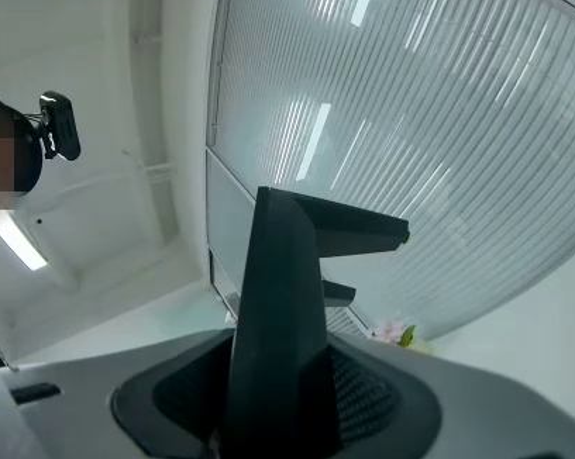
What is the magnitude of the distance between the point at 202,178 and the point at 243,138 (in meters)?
0.64

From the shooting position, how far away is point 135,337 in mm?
1994

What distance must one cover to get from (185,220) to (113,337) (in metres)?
1.71

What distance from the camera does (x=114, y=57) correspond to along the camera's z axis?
1141 mm

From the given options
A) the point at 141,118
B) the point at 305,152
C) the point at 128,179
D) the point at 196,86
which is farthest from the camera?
the point at 128,179

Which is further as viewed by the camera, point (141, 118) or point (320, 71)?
point (141, 118)

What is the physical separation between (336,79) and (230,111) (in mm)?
678

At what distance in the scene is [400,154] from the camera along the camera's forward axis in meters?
0.51

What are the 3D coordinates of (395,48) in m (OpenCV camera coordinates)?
(0.271, -0.443, 0.404)

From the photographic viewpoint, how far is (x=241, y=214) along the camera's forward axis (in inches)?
48.80

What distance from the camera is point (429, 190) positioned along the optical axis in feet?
1.60

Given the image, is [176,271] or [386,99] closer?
[386,99]

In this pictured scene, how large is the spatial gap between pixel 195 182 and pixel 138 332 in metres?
1.94

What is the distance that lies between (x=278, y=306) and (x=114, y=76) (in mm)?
2294

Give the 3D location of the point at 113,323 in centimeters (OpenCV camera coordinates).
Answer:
(-212.5, 116.3, 202.0)

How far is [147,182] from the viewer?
2.14m

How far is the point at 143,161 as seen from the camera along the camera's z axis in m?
1.97

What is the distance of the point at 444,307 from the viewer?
0.53 m

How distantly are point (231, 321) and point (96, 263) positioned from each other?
2103 millimetres

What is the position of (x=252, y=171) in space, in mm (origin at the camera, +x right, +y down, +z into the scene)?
(-170, -293, 1032)

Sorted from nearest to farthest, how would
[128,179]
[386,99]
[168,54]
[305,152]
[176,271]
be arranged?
[386,99], [305,152], [168,54], [128,179], [176,271]

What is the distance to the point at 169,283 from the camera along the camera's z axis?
251.7cm

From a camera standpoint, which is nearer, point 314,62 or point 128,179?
point 314,62
